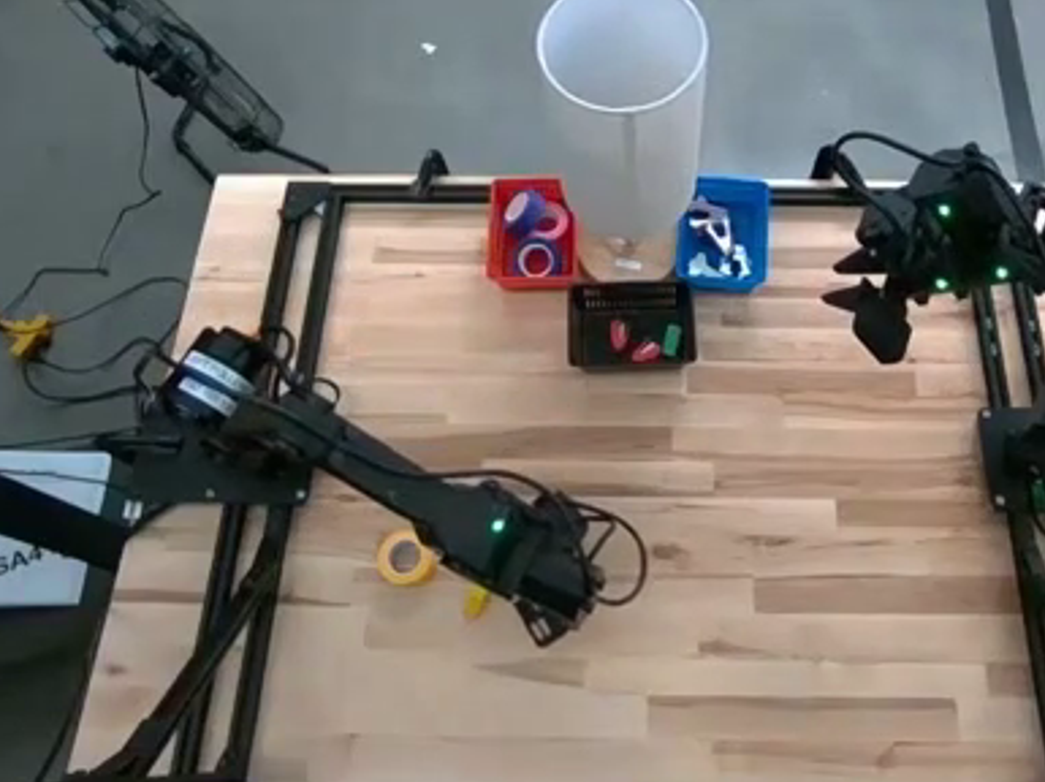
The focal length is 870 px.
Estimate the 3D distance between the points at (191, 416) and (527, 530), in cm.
29.7
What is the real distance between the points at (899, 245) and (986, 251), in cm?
7.3
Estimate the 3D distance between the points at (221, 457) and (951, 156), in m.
0.776
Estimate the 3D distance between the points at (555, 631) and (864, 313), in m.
0.440
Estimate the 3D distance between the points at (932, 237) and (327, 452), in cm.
56.0
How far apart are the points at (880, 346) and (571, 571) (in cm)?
34.9
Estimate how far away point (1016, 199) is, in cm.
72.9
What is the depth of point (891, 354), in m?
0.802
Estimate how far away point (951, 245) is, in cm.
77.7
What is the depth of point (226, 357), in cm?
67.6
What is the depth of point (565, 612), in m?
0.781
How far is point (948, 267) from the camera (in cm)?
77.9
